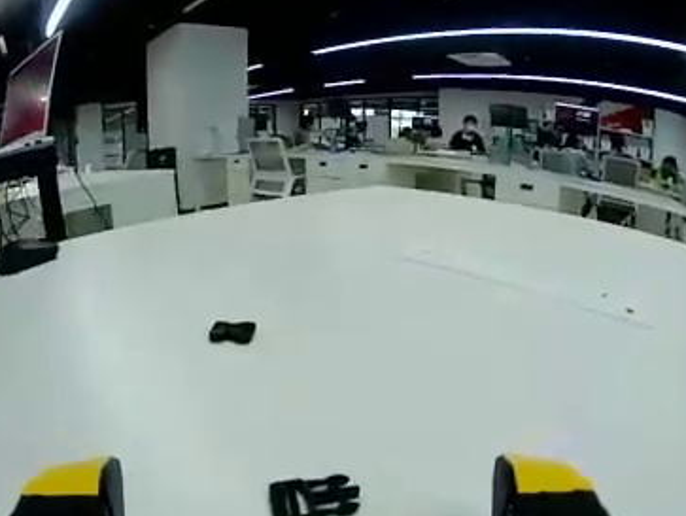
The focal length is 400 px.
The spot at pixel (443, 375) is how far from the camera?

roughly 8.5 inches

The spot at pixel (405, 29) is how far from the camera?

roughly 173.2 inches

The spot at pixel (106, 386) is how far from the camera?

roughly 7.5 inches

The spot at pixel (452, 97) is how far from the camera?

roughly 203.8 inches

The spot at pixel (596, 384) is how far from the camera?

roughly 7.8 inches

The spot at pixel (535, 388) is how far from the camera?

roughly 7.9 inches

